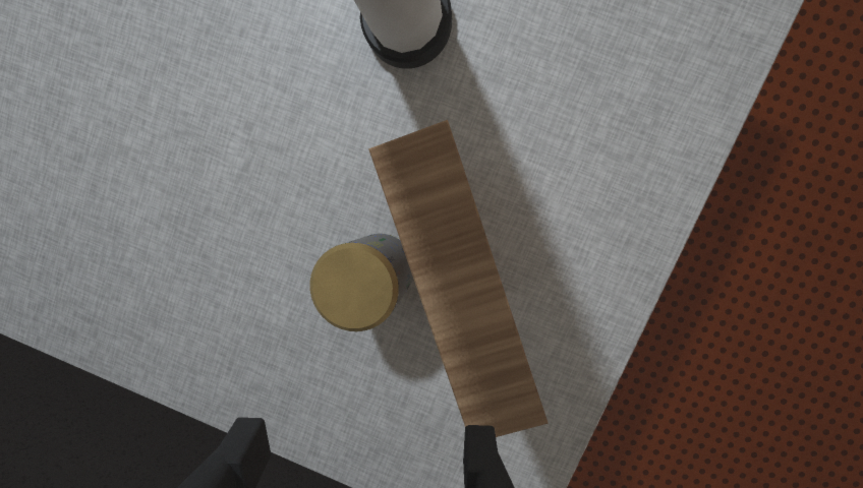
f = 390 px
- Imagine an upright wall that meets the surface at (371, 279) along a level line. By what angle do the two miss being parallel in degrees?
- 90°
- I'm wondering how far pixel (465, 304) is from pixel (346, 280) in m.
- 0.153 m
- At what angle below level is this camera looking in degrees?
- 82°
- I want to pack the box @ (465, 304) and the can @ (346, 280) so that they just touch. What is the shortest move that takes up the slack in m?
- 0.036 m
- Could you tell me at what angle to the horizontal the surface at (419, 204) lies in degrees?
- 0°
